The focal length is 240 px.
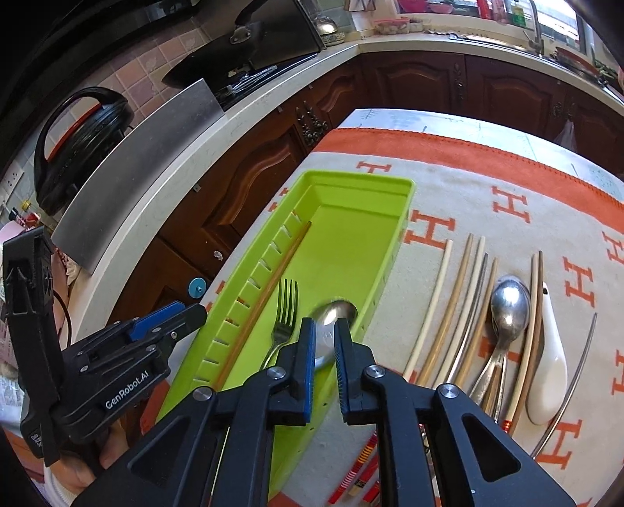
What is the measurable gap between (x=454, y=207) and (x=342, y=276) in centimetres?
14.0

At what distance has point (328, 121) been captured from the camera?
558 millimetres

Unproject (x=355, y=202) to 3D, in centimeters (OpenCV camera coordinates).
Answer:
(3.4, -6.9, 24.5)

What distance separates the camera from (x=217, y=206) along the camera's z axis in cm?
37.1

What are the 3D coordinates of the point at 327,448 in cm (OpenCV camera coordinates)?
(0.4, 13.7, 14.3)

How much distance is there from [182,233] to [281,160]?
26.3cm

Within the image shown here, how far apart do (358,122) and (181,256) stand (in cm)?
38.4

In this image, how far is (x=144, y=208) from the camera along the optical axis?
24.1cm

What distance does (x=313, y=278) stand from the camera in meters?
0.225

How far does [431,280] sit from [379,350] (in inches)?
2.91

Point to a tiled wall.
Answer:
(132, 78)

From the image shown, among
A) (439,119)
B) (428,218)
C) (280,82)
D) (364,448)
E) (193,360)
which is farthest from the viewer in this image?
(280,82)

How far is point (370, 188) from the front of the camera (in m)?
0.220

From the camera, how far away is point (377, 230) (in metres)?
0.231

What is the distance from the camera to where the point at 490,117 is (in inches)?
21.30

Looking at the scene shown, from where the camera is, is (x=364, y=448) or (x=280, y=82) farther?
(x=280, y=82)

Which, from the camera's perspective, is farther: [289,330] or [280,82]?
[280,82]

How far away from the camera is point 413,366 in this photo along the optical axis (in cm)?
15.7
